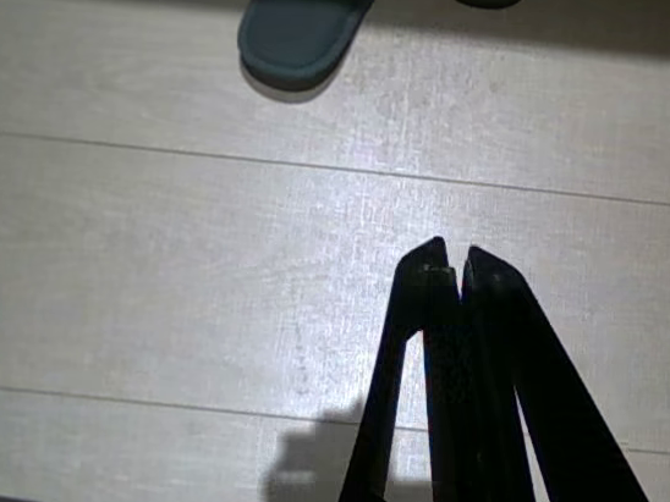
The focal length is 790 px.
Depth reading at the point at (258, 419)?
Approximately 58.9 centimetres.
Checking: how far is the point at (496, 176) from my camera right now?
Approximately 61.7 centimetres.
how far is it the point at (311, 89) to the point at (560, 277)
Approximately 24.6 centimetres.
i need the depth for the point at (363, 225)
Approximately 61.4 centimetres.
